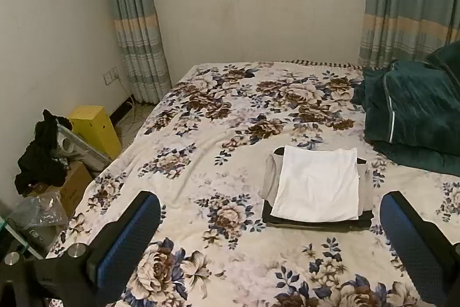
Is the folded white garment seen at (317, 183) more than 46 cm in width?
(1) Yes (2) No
2
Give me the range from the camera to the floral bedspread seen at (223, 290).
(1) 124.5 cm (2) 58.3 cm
2
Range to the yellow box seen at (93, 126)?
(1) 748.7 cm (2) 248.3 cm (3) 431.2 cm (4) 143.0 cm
4
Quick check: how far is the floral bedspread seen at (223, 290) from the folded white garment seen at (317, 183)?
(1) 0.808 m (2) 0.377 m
2
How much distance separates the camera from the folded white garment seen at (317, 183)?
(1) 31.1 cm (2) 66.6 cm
2
